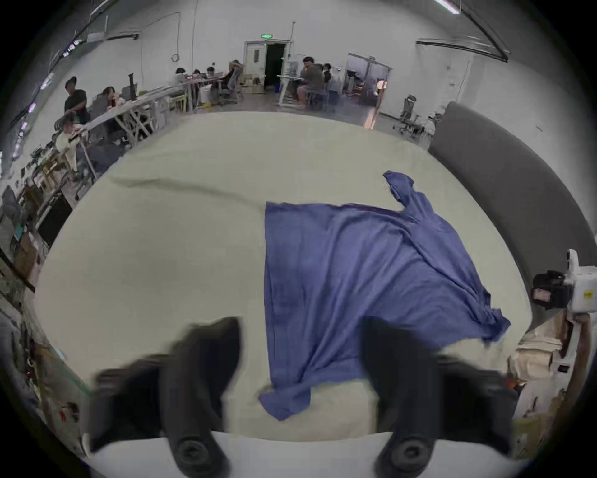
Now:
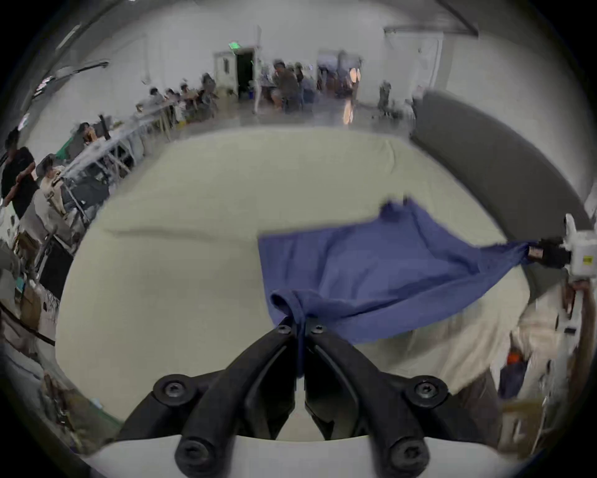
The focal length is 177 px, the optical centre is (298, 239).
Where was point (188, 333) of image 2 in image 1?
[173, 289]
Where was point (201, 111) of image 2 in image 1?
[225, 96]
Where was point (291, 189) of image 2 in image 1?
[308, 168]
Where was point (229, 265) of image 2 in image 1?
[232, 225]
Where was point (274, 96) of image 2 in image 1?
[299, 90]
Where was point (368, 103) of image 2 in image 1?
[391, 114]
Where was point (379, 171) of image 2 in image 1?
[396, 170]
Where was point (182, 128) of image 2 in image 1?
[205, 108]
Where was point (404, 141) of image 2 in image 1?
[423, 151]
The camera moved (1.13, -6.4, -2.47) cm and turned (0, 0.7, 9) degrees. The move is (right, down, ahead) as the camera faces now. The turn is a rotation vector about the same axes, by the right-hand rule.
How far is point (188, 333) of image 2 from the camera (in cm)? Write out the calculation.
In image 1: (173, 289)
Lens distortion: too large to triangulate
Depth ≈ 26.8 cm
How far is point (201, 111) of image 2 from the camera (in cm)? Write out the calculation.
In image 1: (225, 96)
Lens distortion: too large to triangulate
Depth ≈ 306.7 cm
